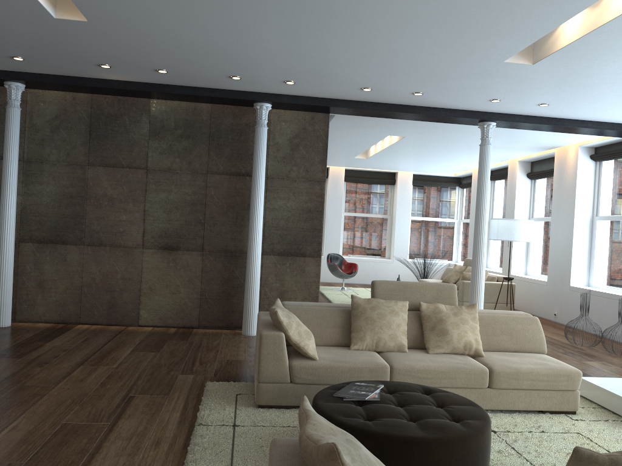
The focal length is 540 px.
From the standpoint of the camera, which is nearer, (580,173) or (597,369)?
(597,369)

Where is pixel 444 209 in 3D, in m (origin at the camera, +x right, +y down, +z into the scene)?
(3.65, -0.64, 14.68)

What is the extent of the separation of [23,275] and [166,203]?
6.38 feet

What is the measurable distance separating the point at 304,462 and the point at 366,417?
1259 mm

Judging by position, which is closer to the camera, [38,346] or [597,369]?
[38,346]

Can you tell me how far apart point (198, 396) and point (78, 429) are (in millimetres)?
991

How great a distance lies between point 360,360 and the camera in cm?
415

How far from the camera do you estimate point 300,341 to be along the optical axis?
405 cm

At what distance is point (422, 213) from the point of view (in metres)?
14.6

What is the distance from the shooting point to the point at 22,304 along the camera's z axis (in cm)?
668

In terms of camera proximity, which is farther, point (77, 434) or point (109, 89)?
point (109, 89)

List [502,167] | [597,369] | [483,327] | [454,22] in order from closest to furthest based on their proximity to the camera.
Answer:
1. [454,22]
2. [483,327]
3. [597,369]
4. [502,167]

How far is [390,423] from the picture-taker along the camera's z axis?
2.86m

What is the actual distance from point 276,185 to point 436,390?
406 cm

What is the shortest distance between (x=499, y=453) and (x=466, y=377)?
78cm

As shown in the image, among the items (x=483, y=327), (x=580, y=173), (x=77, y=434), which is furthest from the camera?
(x=580, y=173)

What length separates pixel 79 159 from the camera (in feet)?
22.1

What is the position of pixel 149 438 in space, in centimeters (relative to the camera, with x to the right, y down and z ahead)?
(-102, 129, 338)

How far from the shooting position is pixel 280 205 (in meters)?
7.03

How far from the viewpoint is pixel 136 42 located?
195 inches

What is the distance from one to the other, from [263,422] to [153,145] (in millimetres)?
4291

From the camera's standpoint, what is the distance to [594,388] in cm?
460

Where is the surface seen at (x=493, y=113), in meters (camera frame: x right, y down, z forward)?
(2.34, -1.54, 6.89)
